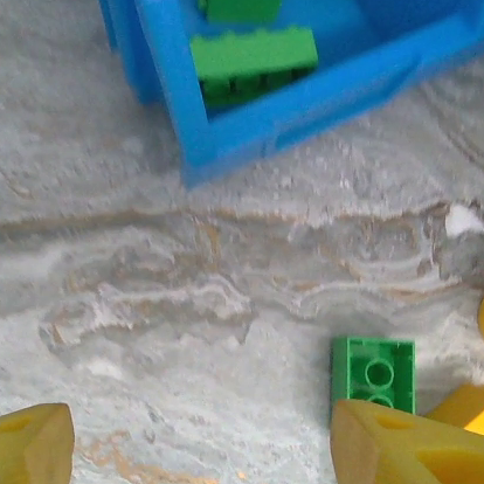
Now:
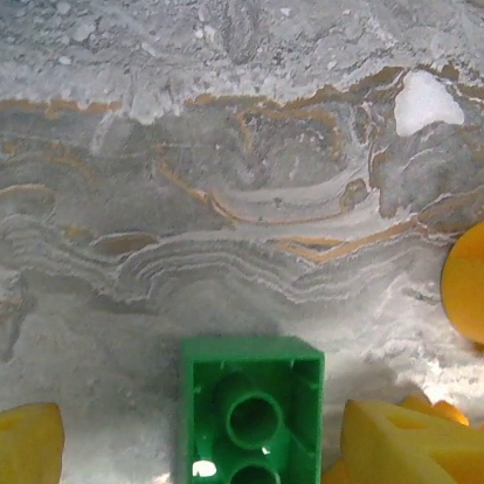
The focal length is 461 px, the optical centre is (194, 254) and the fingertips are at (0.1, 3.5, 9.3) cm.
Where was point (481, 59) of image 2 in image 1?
out of view
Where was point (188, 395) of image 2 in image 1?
[345, 358]
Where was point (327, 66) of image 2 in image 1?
[407, 200]
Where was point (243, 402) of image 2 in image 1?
[373, 365]
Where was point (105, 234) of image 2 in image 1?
[294, 281]
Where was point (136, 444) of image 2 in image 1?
[306, 396]
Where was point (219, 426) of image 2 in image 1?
[361, 375]
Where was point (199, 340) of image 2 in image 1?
[344, 336]
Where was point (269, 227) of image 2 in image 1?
[378, 282]
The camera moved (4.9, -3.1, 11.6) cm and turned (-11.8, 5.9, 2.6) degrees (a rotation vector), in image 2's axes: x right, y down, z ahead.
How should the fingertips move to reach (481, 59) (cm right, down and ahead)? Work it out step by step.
Match in image 1: out of view, so can't triangulate
Estimated depth ≈ 13.2 cm
Right of the camera ≈ 8.4 cm
Down from the camera ≈ -5.7 cm
Offset = (right, down, depth) − fingertips = (8.4, -5.7, 13.2) − (0.1, 3.5, 9.3) = (8.3, -9.2, 3.9) cm
Would the fingertips close on that exact spot? no
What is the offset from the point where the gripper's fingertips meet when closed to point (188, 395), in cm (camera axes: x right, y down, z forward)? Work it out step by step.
Match in image 1: (345, 358)
Lens distortion: small
Corrected for the turn = (345, 358) rotated by (11.8, -5.9, -2.6) degrees = (293, 254)
Parallax in y = 254 − 395 = -141 px
Pixels from centre = 254 − 254 = 0 px
Depth = (focal length × move down − pixels from centre × move ahead) ÷ parallax = (461 × (-3.1) − 0 × 11.6) ÷ (-141) = (-1429.1 − 0) ÷ (-141) = -1429.1 ÷ (-141) = 10.1 cm
Right of the camera = (x − centre x) × depth ÷ focal length = (188 − 194) × 10.1 ÷ 461 = -0.1 cm
Down from the camera = (y − centre y) × depth ÷ focal length = (395 − 254) × 10.1 ÷ 461 = 3.1 cm
Offset = (right, down, depth) − fingertips = (-0.1, 3.1, 10.1) − (0.1, 3.5, 9.3) = (-0.2, -0.4, 0.8) cm
Would the fingertips close on that exact spot? maybe
